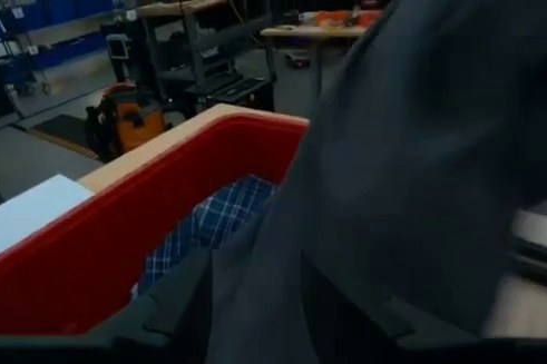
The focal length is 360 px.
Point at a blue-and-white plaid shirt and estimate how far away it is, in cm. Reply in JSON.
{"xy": [209, 223], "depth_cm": 59.2}
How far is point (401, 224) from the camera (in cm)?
12.6
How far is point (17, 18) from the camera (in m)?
4.031
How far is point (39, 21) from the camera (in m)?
4.124
